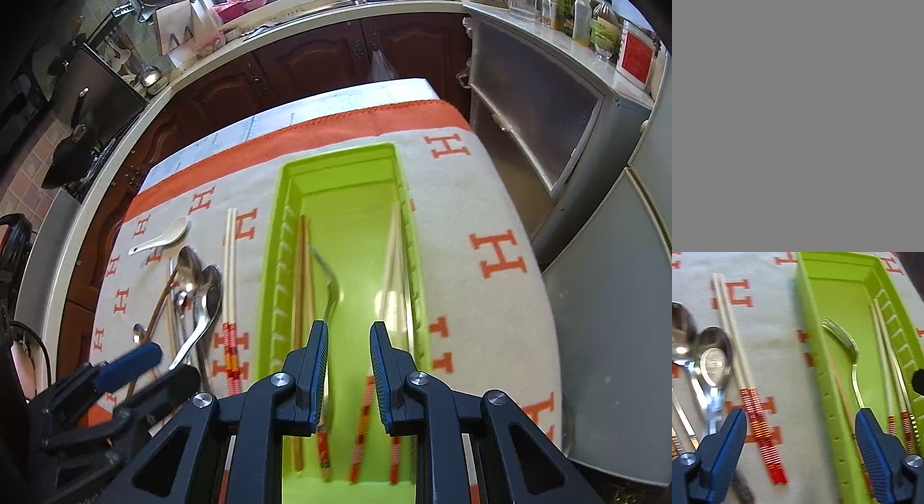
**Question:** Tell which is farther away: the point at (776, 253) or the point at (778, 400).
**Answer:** point at (776, 253)

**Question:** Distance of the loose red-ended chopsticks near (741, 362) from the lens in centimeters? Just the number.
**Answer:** 23.1

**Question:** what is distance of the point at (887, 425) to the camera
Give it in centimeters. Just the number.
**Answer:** 24.0

